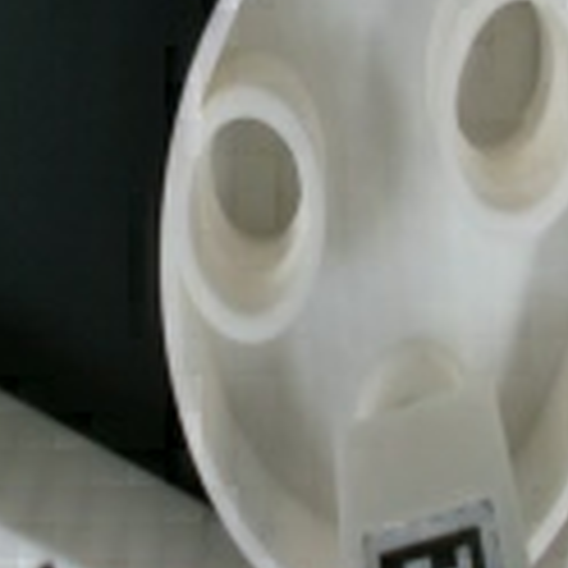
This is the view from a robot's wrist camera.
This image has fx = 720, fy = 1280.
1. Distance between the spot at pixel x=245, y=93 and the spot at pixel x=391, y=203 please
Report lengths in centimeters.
4.5 centimeters.
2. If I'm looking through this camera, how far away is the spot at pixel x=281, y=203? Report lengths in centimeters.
17.7 centimeters.
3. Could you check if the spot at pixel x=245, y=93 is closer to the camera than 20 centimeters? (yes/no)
Yes.
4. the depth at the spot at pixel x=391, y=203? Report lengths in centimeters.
17.7 centimeters.
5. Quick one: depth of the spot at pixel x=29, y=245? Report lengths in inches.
7.4 inches.
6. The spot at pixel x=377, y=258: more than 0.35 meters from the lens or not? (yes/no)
No.
